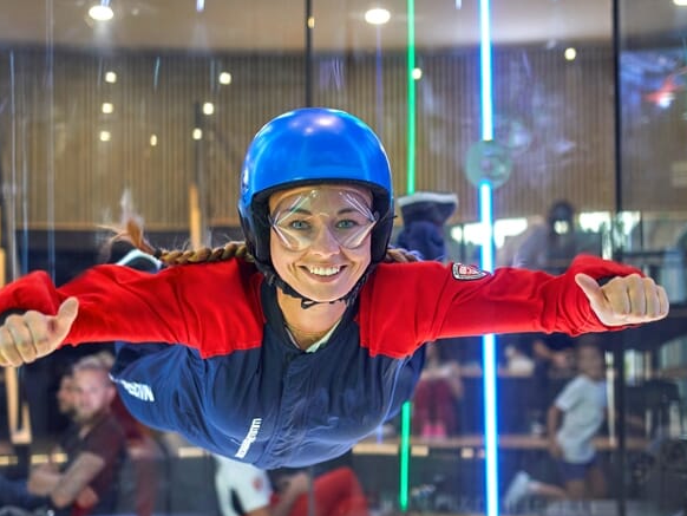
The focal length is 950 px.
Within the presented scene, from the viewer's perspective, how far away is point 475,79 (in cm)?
372

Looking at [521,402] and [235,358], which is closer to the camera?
[235,358]

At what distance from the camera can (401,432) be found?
3725 mm

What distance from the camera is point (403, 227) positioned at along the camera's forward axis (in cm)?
284

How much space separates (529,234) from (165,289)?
220 cm

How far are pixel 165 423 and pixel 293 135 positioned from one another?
960 millimetres

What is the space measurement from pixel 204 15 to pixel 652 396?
7.39 feet

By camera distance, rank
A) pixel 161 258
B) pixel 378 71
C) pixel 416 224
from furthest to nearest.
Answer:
pixel 378 71 > pixel 416 224 > pixel 161 258

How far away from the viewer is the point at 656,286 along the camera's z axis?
65.5 inches

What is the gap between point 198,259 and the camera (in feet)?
6.47

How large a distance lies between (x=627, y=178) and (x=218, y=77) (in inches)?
63.5

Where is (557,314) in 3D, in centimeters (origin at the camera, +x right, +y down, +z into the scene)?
(40, 11, 177)

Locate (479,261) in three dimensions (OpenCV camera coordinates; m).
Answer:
(0.51, 0.01, 3.59)

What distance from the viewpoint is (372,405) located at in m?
2.00

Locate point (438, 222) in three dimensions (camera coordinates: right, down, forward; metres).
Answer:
(0.27, -0.10, 2.75)

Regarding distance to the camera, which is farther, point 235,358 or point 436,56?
point 436,56

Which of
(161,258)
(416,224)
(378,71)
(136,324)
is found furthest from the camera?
(378,71)

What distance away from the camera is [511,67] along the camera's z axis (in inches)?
146

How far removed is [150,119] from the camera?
11.6ft

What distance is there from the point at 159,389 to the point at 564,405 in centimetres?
202

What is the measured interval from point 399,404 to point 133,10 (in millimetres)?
1892

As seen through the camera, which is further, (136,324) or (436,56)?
(436,56)

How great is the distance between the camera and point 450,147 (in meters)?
3.69
